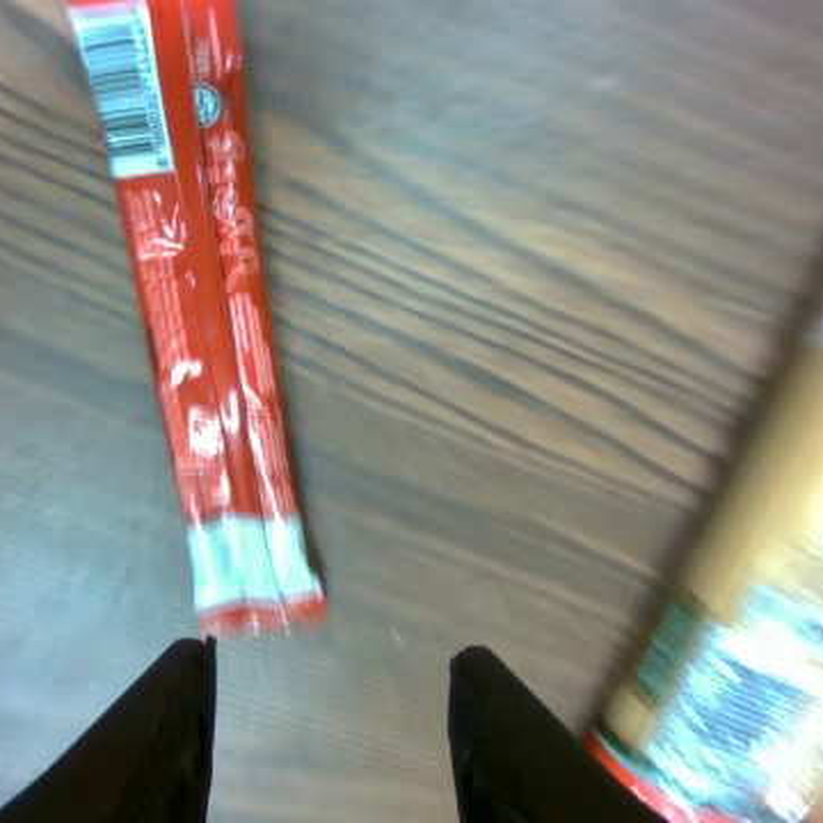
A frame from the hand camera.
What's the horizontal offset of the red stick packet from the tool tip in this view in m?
Left by 0.039 meters
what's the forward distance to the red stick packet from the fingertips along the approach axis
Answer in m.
0.095 meters
